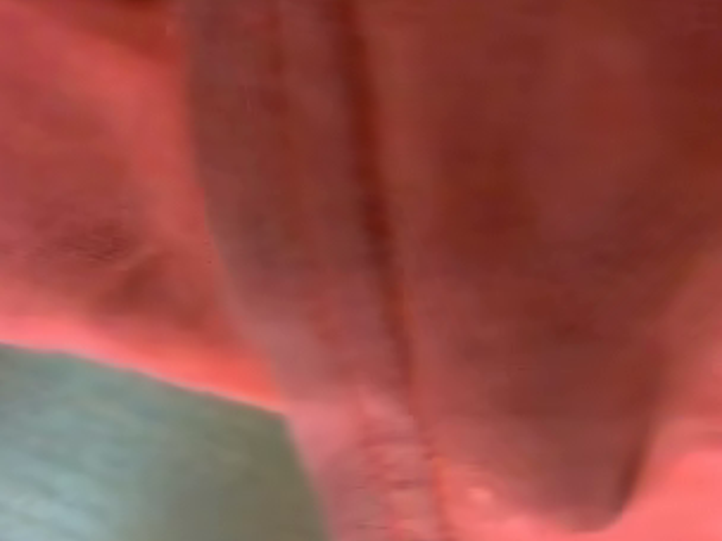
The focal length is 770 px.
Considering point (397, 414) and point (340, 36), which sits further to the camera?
point (397, 414)

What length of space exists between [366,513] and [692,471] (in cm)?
5.5

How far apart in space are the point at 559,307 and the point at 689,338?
0.019 metres

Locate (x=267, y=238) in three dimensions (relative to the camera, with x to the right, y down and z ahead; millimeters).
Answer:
(-13, -5, 115)

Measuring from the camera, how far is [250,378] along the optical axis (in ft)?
0.417

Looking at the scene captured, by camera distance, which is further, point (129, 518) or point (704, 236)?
point (129, 518)

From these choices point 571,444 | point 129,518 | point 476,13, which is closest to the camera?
point 476,13

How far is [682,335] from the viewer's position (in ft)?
0.354

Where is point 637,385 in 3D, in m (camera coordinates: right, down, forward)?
(0.042, 0.017, 0.113)

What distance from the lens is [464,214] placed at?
0.109 metres

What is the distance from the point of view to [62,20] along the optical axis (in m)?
0.110

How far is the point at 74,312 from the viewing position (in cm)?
12.7

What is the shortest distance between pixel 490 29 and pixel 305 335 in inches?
2.07

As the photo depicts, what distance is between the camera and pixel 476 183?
10.7 centimetres

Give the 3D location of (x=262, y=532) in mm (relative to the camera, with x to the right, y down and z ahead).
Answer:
(-21, 57, 166)

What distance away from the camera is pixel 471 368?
117 mm

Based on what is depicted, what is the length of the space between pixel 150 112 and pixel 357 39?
32 mm

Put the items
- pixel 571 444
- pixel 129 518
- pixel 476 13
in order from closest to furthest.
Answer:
pixel 476 13
pixel 571 444
pixel 129 518

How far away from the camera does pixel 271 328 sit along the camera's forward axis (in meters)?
0.121

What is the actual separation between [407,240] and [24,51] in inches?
2.37

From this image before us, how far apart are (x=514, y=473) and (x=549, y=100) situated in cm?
5.9

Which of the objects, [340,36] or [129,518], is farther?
[129,518]

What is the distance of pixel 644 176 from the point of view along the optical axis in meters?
0.100
